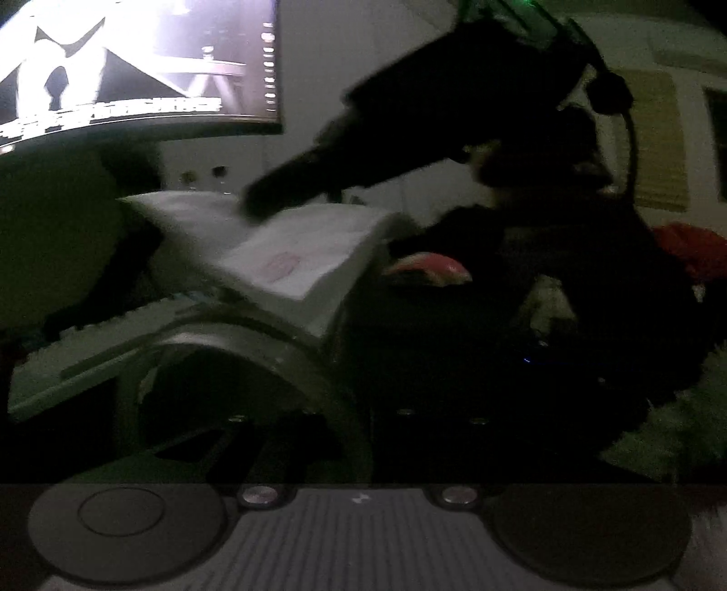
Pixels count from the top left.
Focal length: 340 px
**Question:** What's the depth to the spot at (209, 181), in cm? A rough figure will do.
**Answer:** 59 cm.

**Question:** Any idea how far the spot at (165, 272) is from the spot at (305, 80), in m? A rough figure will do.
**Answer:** 0.67 m.

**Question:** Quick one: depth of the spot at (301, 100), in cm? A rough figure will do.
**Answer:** 79 cm.

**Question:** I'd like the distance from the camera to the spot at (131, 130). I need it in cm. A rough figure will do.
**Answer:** 27 cm.

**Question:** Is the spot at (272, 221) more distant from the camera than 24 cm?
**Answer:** No.

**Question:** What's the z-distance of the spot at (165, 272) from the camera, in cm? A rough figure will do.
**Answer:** 56 cm.

